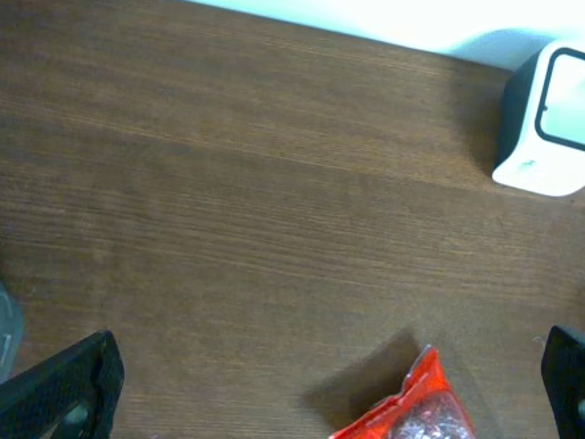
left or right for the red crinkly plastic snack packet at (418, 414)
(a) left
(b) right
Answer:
(b) right
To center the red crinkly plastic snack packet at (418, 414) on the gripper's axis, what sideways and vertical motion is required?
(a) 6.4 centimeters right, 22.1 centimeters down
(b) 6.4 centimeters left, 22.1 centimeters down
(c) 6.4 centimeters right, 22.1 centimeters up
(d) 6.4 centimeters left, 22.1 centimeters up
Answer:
(a) 6.4 centimeters right, 22.1 centimeters down
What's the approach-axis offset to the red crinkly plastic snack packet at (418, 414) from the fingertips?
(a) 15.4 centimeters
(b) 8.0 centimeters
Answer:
(a) 15.4 centimeters
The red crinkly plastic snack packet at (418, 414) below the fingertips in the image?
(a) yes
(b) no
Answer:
(a) yes
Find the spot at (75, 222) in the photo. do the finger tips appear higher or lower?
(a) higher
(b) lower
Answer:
(b) lower
